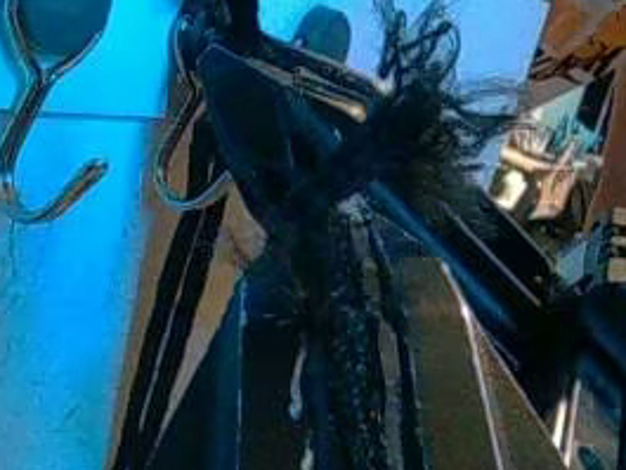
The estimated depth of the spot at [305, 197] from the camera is 10.0 cm.
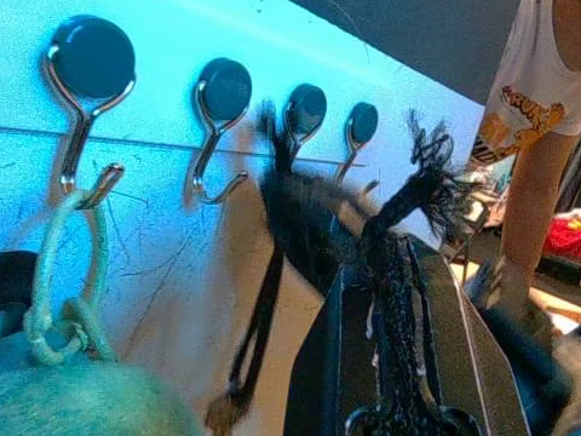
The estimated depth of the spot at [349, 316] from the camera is 8.1 cm.
